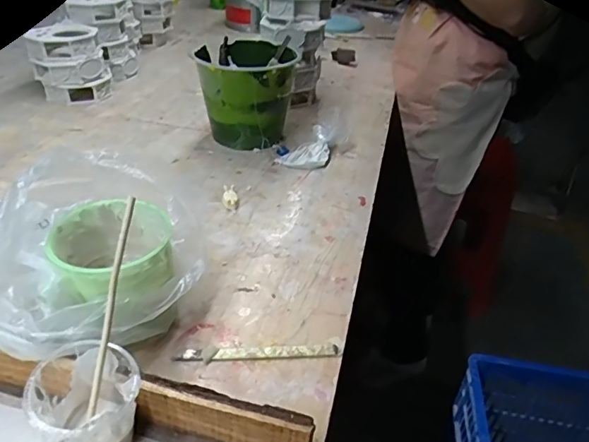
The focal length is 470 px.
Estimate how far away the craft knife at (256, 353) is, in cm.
42.4
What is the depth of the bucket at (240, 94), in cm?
73.4
